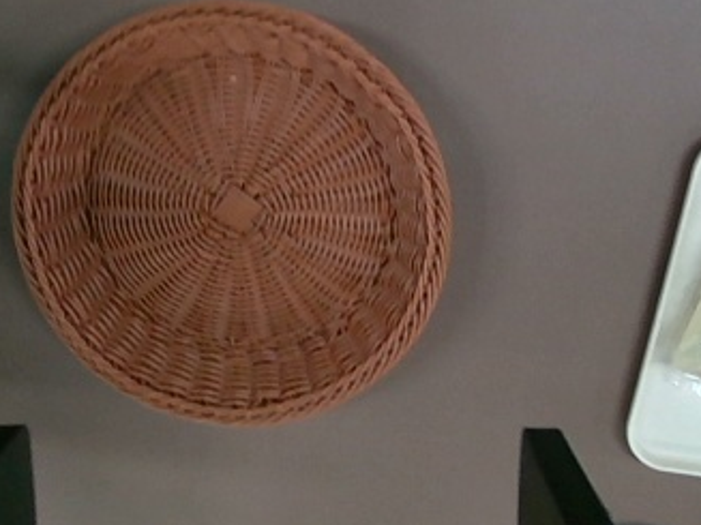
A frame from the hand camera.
### Could you estimate how far the spot at x=221, y=350 is from the camera (centimetres)? Roughly is fine.
61 cm

### Along the viewing direction, how far away is the round reddish-brown basket at x=234, y=204 (centimetres)? Roughly is fine.
59 cm

### I'd like the distance from the camera to the spot at x=118, y=176. Use centimetres. Roughly is fine.
59 cm

### distance from camera to the spot at x=622, y=478 (centimetres)? Roughly is fine.
66 cm

### Camera distance of the spot at x=661, y=191 (centimetres)? Roughly is fine.
58 cm

### How far from the camera would you say the spot at x=607, y=367 is (centimetres)? Roughly is fine.
63 cm

### The spot at x=425, y=262 — depth (centimetres)? Roughly is fine.
55 cm

